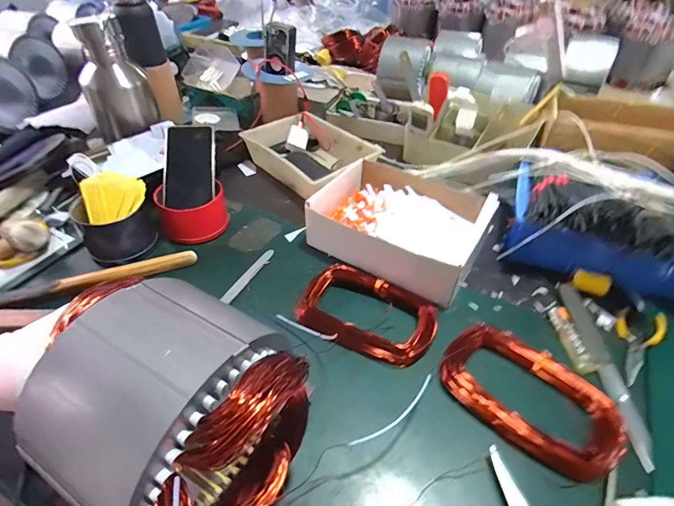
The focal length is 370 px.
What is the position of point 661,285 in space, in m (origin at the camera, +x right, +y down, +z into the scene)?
(0.448, 0.045, 0.514)

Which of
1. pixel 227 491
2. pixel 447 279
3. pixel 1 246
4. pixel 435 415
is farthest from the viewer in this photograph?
pixel 1 246

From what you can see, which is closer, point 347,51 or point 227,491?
point 227,491

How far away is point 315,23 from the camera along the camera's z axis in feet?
4.831

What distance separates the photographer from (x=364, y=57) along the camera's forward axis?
121.1 centimetres

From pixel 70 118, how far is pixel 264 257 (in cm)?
58.6

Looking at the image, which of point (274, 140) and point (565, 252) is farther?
point (274, 140)

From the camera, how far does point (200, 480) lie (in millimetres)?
275

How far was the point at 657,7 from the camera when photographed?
3.805ft

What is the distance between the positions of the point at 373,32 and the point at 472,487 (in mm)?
1357

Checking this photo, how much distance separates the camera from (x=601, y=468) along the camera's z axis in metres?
0.355

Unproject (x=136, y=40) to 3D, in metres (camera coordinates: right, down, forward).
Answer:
(-0.421, -0.446, 0.780)

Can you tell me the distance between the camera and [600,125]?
2.112 ft

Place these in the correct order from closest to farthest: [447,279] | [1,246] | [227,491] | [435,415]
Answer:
[227,491] < [435,415] < [447,279] < [1,246]

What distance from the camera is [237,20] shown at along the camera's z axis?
133.3 centimetres

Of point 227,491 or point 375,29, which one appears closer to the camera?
point 227,491

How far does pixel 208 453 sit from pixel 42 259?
52.5 centimetres

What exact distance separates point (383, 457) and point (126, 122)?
77.2cm

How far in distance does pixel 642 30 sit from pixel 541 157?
0.811 metres

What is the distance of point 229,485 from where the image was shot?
0.943ft

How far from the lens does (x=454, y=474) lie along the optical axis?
1.172ft

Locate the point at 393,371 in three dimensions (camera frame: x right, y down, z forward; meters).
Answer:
(0.068, 0.141, 0.444)

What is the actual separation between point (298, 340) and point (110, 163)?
0.508m
